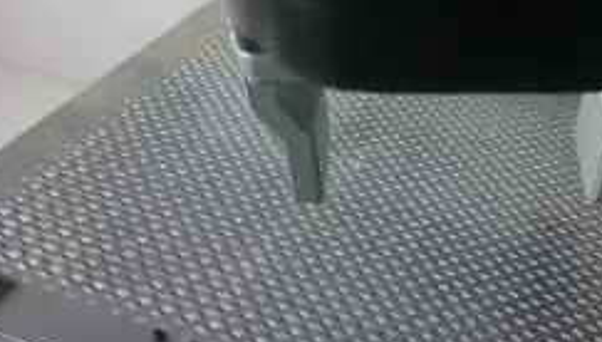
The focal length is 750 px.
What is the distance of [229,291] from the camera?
0.634m

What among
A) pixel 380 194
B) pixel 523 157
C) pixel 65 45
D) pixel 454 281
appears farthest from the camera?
pixel 65 45

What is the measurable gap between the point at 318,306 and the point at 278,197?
0.145 metres

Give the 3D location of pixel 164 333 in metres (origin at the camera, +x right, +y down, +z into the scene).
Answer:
(-0.102, 0.123, 0.594)

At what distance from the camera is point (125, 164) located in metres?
0.760

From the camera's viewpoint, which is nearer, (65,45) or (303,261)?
(303,261)

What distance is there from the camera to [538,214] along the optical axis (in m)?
0.747

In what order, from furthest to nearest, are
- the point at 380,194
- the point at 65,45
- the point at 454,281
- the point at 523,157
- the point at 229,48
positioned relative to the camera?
1. the point at 65,45
2. the point at 229,48
3. the point at 523,157
4. the point at 380,194
5. the point at 454,281

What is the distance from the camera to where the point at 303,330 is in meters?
0.604

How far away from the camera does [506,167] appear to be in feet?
2.657

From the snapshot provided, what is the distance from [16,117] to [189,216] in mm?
1429

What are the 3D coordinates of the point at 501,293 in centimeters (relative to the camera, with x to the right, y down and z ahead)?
(17.7, 10.9, 65.2)

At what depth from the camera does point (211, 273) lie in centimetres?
64.8

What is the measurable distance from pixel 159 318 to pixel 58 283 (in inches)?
3.48

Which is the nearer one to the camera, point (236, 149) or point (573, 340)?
point (573, 340)

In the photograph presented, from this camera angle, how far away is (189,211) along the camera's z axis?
71.0cm

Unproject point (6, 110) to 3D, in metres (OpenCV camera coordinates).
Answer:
(-0.732, -0.153, 2.004)

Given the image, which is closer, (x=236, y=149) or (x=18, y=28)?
(x=236, y=149)

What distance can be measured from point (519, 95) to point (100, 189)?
1.708 feet

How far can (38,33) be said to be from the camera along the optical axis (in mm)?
2041

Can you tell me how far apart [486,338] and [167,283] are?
0.266 meters

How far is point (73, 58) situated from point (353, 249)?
5.036 feet

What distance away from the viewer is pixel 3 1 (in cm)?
203.3
